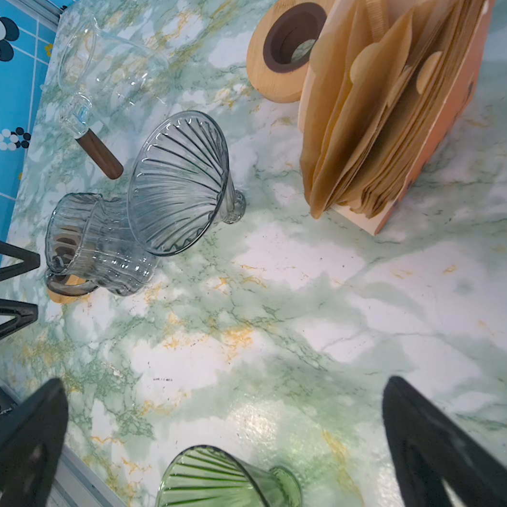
Query: Want the dark wooden handle farther from the image centre? Push it from which side, left or right?
Result: right
Query: Would turning the camera right reduce the error in centring the dark wooden handle?
Result: no
